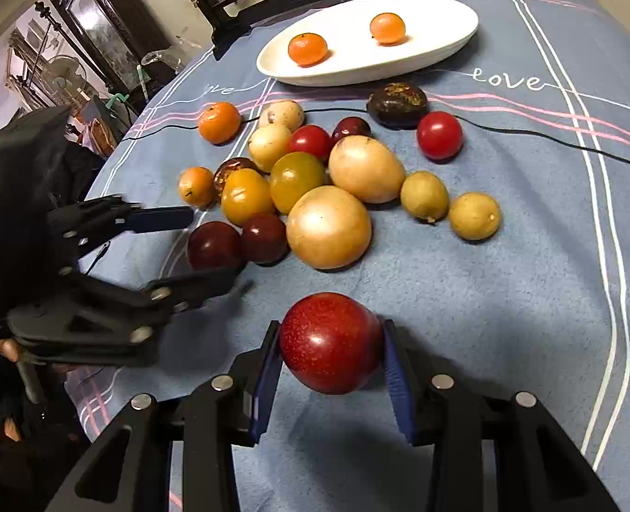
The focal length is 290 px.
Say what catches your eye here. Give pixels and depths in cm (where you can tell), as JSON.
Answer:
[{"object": "dish", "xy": [430, 52], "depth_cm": 16.9}, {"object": "chair", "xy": [244, 3]}, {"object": "cloth", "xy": [523, 277], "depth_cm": 11.4}]

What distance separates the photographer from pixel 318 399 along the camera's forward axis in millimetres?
132

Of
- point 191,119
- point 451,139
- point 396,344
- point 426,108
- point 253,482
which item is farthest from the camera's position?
point 191,119

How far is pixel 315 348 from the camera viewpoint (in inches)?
3.76

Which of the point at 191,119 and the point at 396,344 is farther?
the point at 191,119

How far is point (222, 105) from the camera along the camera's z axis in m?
0.256

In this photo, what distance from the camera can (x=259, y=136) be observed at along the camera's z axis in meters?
0.196

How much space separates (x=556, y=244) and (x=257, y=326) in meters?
0.177

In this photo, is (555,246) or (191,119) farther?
(191,119)

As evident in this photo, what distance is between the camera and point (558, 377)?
0.286 feet

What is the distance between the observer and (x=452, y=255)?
13.6cm

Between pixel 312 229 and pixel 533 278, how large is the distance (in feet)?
0.384

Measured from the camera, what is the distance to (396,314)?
0.136 meters

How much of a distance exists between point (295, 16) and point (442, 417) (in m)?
0.640

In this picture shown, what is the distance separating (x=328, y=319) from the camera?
10.0 cm

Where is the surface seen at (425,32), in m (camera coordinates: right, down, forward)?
(0.119, -0.252, 0.230)

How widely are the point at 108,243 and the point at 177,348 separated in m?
0.226

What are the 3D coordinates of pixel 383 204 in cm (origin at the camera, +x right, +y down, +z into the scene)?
(4.1, -3.1, 16.6)
